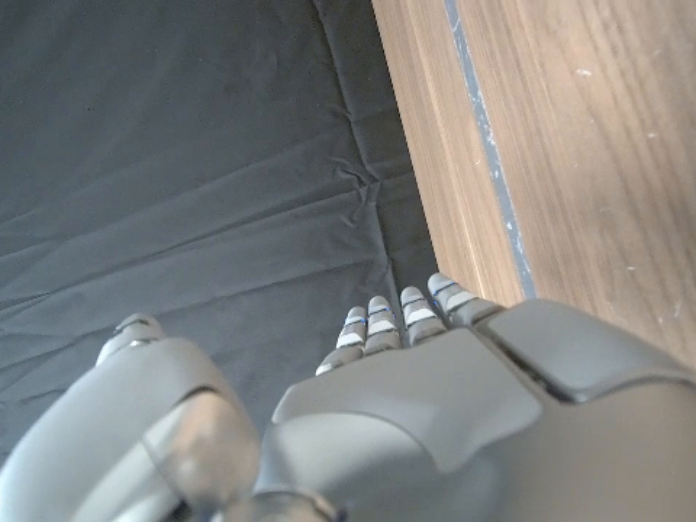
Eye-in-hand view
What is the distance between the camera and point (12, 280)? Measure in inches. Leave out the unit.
22.8
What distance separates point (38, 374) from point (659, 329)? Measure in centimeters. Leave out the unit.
81.8
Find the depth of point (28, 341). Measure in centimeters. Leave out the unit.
55.9
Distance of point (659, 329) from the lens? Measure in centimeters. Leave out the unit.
14.1
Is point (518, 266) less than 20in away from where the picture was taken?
yes
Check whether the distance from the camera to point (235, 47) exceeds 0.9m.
no
